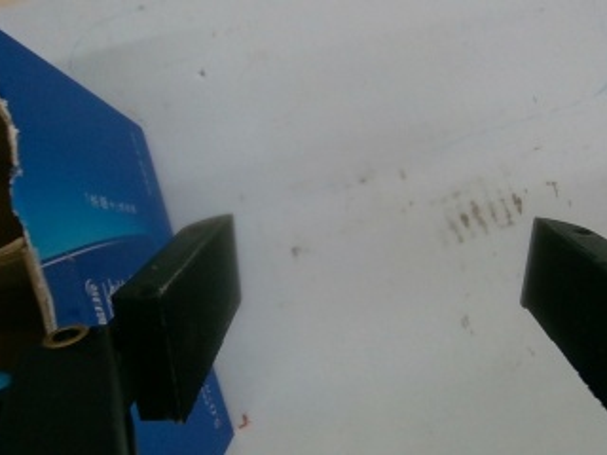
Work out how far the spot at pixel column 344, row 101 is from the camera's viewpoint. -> 32.3 centimetres
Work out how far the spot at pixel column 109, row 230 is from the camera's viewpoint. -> 22.6 centimetres
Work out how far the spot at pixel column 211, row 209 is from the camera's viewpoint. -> 32.4 centimetres
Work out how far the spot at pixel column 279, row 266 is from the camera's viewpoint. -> 32.2 centimetres
